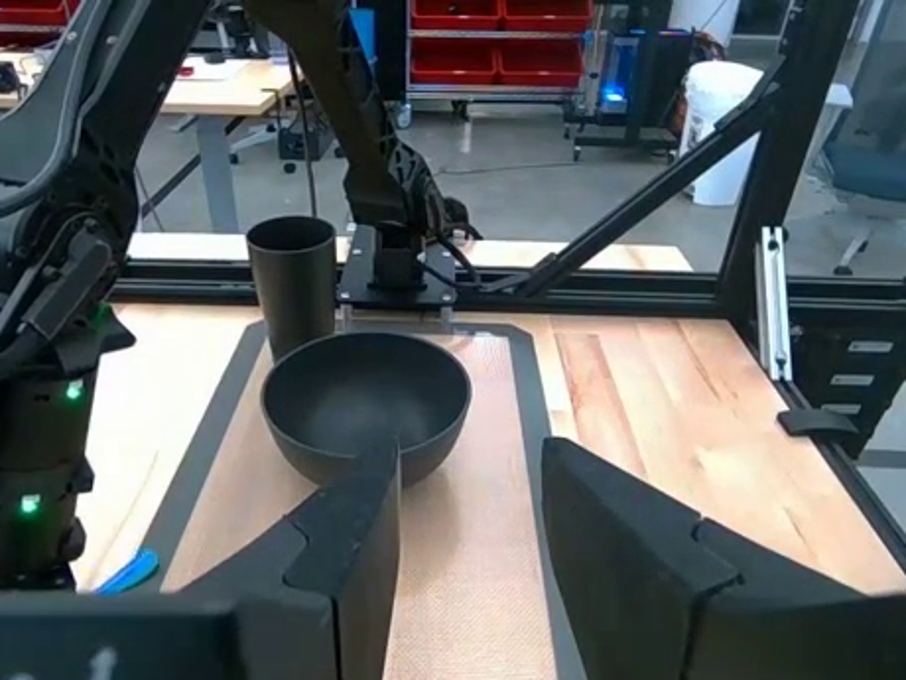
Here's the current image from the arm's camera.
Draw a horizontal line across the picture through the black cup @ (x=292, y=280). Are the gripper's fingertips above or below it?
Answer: below
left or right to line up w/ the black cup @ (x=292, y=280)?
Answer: left
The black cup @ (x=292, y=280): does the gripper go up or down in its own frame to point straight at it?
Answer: down
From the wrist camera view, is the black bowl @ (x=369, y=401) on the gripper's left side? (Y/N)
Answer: Y
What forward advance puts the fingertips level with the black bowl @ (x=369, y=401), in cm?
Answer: 38.3 cm
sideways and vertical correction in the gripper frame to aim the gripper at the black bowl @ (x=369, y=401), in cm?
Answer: left: 5.1 cm and down: 15.3 cm
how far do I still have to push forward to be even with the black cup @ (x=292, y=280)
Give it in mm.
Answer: 423 mm
